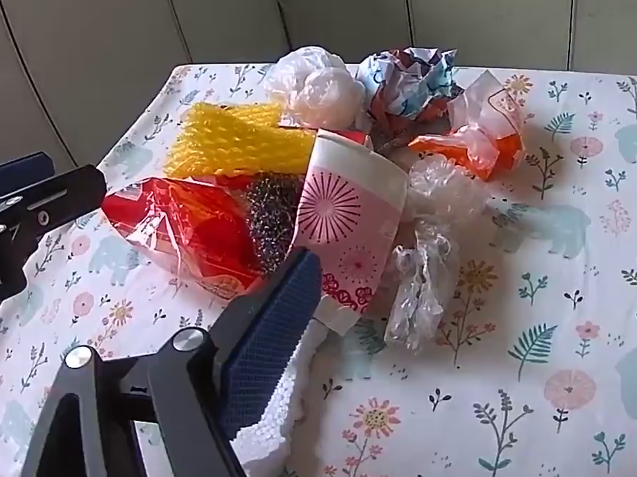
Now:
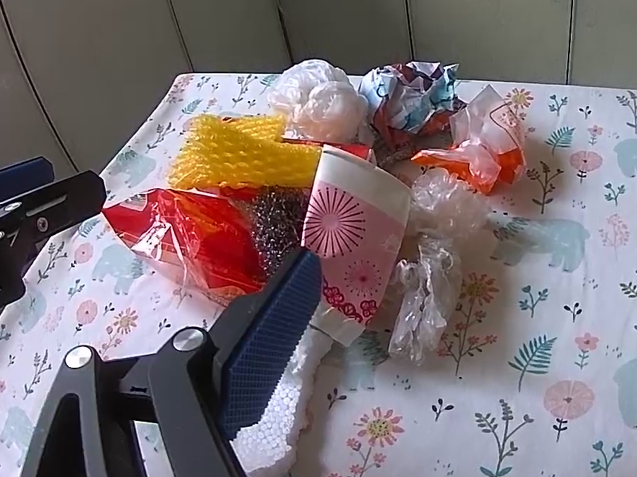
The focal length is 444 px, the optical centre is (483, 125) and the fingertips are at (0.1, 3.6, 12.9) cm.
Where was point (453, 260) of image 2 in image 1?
[451, 246]
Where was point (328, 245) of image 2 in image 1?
[322, 230]
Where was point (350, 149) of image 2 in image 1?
[347, 134]
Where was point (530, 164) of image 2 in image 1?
[529, 149]
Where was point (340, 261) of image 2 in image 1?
[335, 247]
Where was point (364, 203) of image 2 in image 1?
[359, 188]
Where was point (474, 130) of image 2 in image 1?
[472, 115]
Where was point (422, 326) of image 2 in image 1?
[419, 314]
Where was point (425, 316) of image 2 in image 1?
[422, 303]
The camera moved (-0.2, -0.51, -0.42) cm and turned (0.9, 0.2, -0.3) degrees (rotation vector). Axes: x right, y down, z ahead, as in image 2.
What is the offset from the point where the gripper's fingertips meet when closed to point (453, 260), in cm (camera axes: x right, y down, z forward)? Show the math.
Same point in image 1: (451, 246)
Lens distortion: small
With the camera's turn undone = (451, 246) rotated by (-0.9, -0.2, 0.3) degrees = (449, 253)
Disparity in y = 253 − 260 = -7 px, too small to triangulate
Estimated depth ≈ 21.6 cm
Right of the camera ≈ -1.5 cm
Down from the camera ≈ 6.8 cm
From the fingertips = (right, down, depth) − fingertips = (-1.5, 6.8, 21.6) − (0.1, 3.6, 12.9) = (-1.6, 3.2, 8.7) cm
Between the fingers? no
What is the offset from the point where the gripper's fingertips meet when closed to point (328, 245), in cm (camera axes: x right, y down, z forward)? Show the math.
Same point in image 1: (322, 230)
Lens distortion: too large to triangulate
Estimated depth ≈ 18.9 cm
Right of the camera ≈ -7.0 cm
Down from the camera ≈ 5.5 cm
From the fingertips = (right, down, depth) − fingertips = (-7.0, 5.5, 18.9) − (0.1, 3.6, 12.9) = (-7.1, 1.9, 6.0) cm
Between the fingers? no
